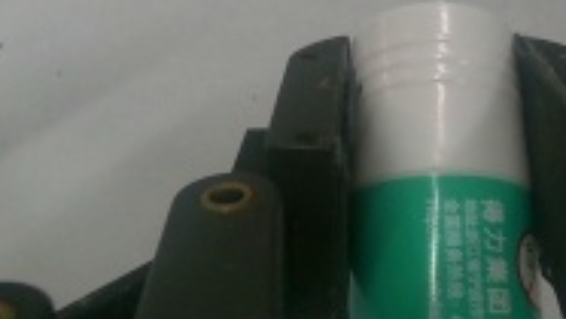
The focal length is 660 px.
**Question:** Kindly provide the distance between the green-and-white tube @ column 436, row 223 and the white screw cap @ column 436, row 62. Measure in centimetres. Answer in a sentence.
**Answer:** As the crow flies, the green-and-white tube @ column 436, row 223 to the white screw cap @ column 436, row 62 is 2.4cm.

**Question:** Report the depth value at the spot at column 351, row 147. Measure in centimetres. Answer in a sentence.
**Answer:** The distance between the lens and the spot at column 351, row 147 is 9.4cm.

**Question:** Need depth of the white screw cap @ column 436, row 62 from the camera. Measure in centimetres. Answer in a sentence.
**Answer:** The white screw cap @ column 436, row 62 appears at a camera distance of 9.2cm.

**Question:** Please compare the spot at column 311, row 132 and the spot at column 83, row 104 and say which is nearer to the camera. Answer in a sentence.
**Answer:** Of the spot at column 311, row 132 and the spot at column 83, row 104, the one in front from the camera's view is the spot at column 311, row 132.

